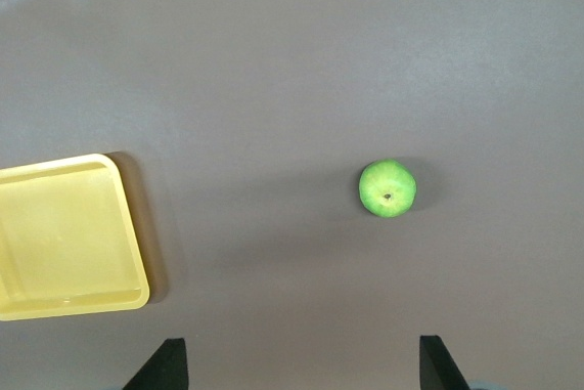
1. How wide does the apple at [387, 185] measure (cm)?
7
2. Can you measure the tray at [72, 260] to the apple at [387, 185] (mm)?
565
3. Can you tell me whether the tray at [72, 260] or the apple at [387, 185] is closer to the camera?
apple
